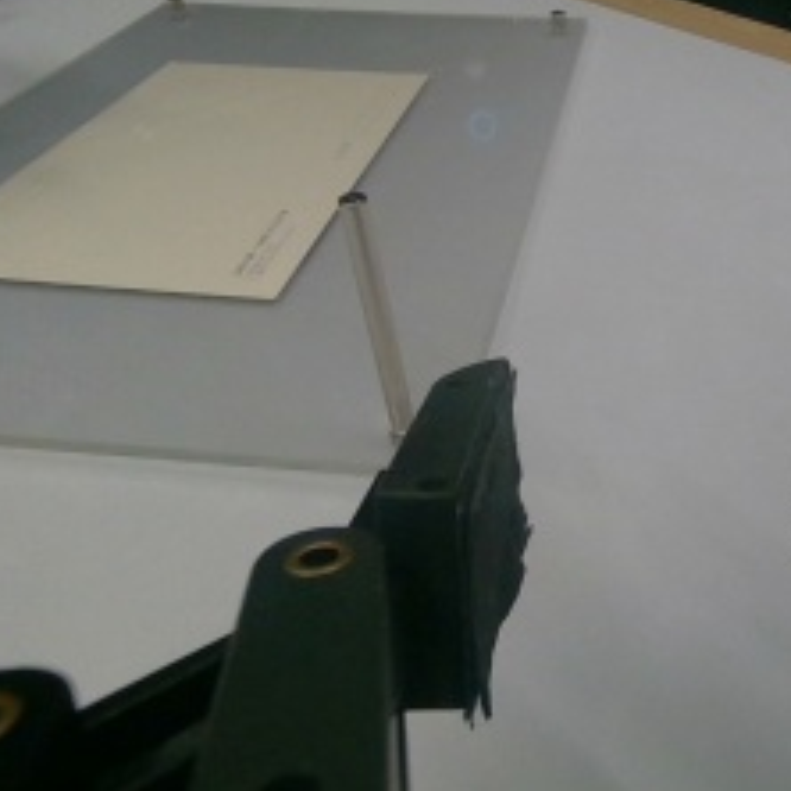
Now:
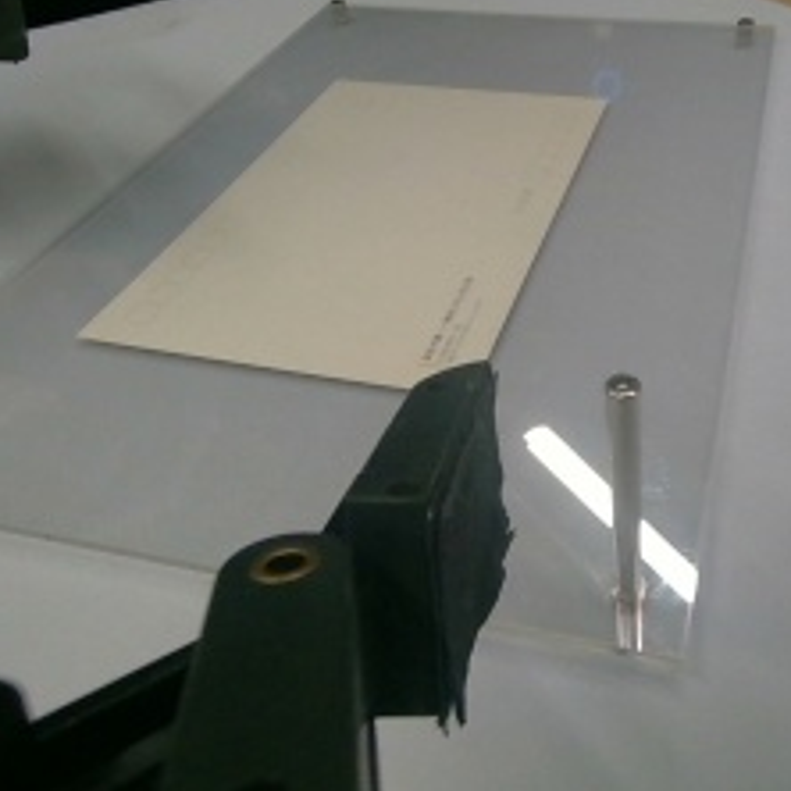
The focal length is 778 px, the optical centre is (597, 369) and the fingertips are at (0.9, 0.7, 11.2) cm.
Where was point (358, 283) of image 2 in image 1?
[176, 217]
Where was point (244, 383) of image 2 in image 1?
[58, 298]
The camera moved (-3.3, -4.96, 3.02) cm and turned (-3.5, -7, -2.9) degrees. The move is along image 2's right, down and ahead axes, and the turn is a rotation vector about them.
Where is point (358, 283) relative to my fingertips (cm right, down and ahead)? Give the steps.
Match in image 1: (176, 217)
Lens distortion: small
With the camera's turn undone = (176, 217) rotated by (3.5, 7, 2.9) degrees = (296, 159)
Parallax in y = 159 − 283 = -124 px
Pixels from centre = 159 − 369 = -210 px
Depth = (focal length × move down − pixels from centre × move ahead) ÷ parallax = (778 × (-4.96) − (-210) × 3.02) ÷ (-124) = (-3858.88 − (-634.2)) ÷ (-124) = -3224.68 ÷ (-124) = 26.0 cm
Right of the camera = (x − centre x) × depth ÷ focal length = (358 − 597) × 26.0 ÷ 778 = -8.0 cm
Down from the camera = (y − centre y) × depth ÷ focal length = (283 − 369) × 26.0 ÷ 778 = -2.9 cm
Offset = (right, down, depth) − fingertips = (-8.0, -2.9, 26.0) − (0.9, 0.7, 11.2) = (-8.9, -3.6, 14.8) cm
Would the fingertips close on that exact spot? no
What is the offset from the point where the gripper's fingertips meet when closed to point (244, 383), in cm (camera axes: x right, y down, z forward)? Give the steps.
Match in image 1: (58, 298)
Lens distortion: small
With the camera's turn undone = (58, 298) rotated by (3.5, 7, 2.9) degrees = (190, 233)
Parallax in y = 233 − 383 = -150 px
Pixels from centre = 233 − 369 = -136 px
Depth = (focal length × move down − pixels from centre × move ahead) ÷ parallax = (778 × (-4.96) − (-136) × 3.02) ÷ (-150) = (-3858.88 − (-410.72)) ÷ (-150) = -3448.16 ÷ (-150) = 23.0 cm
Right of the camera = (x − centre x) × depth ÷ focal length = (244 − 597) × 23.0 ÷ 778 = -10.4 cm
Down from the camera = (y − centre y) × depth ÷ focal length = (383 − 369) × 23.0 ÷ 778 = 0.4 cm
Offset = (right, down, depth) − fingertips = (-10.4, 0.4, 23.0) − (0.9, 0.7, 11.2) = (-11.3, -0.3, 11.8) cm
Would the fingertips close on that exact spot? no
